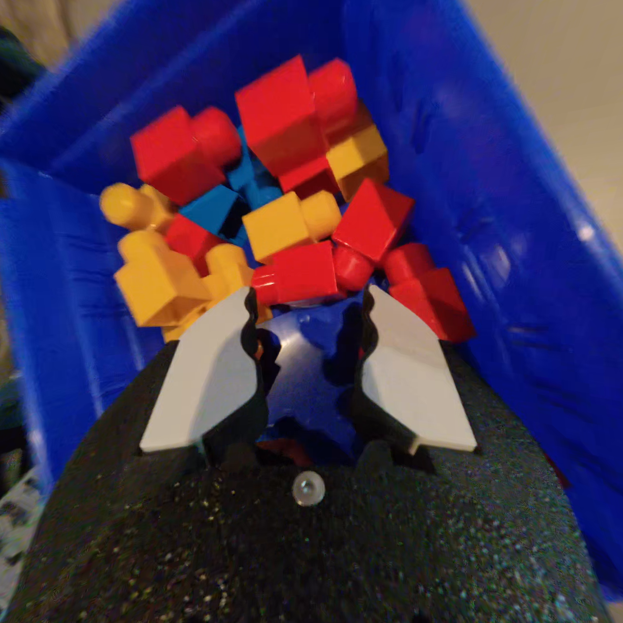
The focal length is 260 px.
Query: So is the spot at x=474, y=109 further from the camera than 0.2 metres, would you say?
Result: No
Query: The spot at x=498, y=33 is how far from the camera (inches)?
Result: 6.3 inches
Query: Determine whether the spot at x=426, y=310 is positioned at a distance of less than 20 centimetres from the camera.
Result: Yes
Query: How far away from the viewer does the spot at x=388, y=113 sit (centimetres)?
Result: 13.3 centimetres
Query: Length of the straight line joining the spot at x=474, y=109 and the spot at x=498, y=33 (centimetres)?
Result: 15.1 centimetres
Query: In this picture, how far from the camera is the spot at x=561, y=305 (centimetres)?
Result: 7.5 centimetres
